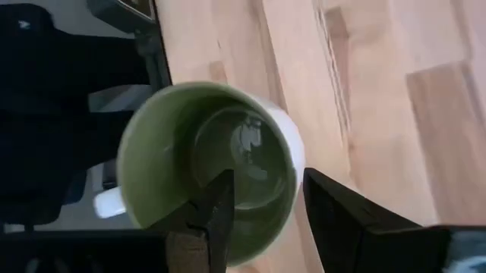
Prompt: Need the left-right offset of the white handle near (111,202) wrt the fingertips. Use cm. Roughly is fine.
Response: left 9 centimetres

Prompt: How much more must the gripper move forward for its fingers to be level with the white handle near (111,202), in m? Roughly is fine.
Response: ~0.03 metres

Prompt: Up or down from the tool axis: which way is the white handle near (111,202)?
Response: down

